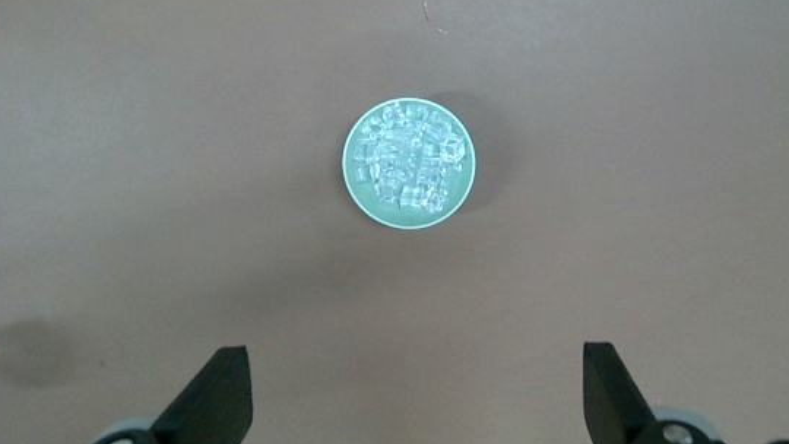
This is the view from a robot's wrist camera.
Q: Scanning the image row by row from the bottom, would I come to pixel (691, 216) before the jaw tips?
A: No.
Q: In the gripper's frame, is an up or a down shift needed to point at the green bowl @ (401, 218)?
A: Down.
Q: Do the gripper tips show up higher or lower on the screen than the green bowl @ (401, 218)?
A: Lower.
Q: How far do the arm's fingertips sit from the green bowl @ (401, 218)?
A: Around 16.8 inches.
